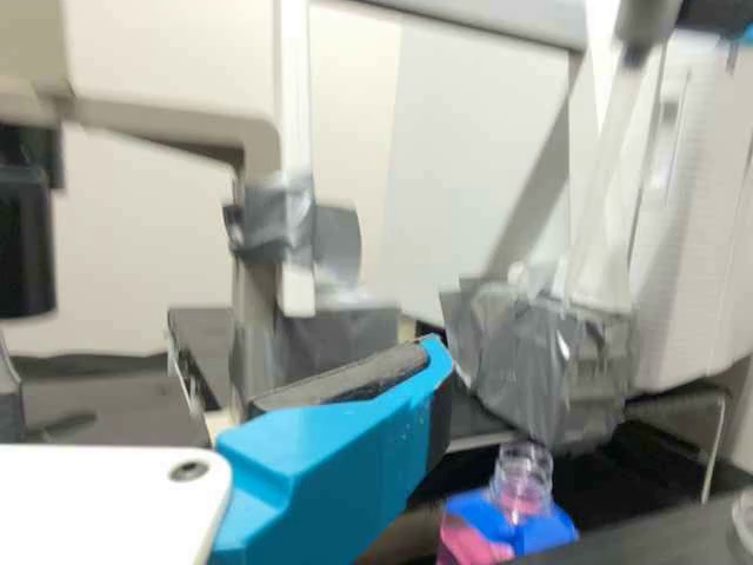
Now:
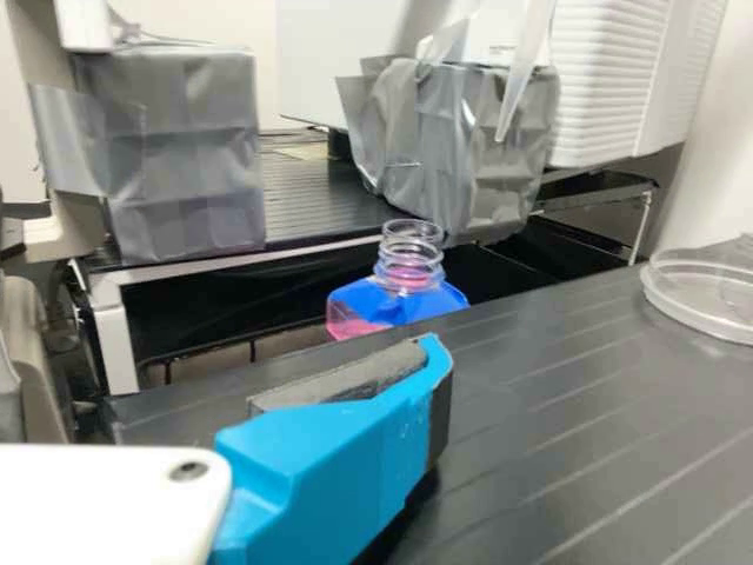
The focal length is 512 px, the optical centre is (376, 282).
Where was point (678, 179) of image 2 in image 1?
[750, 387]
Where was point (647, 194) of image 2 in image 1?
[721, 404]
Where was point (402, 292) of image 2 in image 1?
[515, 513]
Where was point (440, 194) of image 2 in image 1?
[535, 409]
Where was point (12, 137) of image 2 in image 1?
[139, 297]
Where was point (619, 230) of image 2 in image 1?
[697, 433]
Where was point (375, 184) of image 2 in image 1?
[469, 384]
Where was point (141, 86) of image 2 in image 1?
[321, 330]
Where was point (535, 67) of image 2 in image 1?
[618, 313]
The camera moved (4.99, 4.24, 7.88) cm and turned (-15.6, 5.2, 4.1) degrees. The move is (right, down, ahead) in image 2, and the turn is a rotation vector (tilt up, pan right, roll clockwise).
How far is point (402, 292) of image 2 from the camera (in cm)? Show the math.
In image 1: (515, 513)
Lens distortion: small
Corrected for the turn = (515, 513) rotated by (15.6, -5.2, -4.1) degrees = (467, 350)
Parallax in x = 467 − 402 = 65 px
Pixels from centre = 467 − 376 = 91 px
Depth = (focal length × move right − pixels from centre × move ahead) / parallax = (512 × 4.99 − 91 × 7.88) / 65 = (2554.88 − 717.08) / 65 = 1837.8 / 65 = 28.3 cm
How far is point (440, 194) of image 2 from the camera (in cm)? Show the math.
In image 1: (535, 409)
Lens distortion: small
Corrected for the turn = (535, 409) rotated by (15.6, -5.2, -4.1) degrees = (485, 256)
Parallax in y = 256 − 194 = 62 px
Pixels from centre = 256 − 282 = -26 px
Depth = (focal length × move down − pixels from centre × move ahead) / parallax = (512 × 4.24 − (-26) × 7.88) / 62 = (2170.88 − (-204.88)) / 62 = 2375.76 / 62 = 38.3 cm
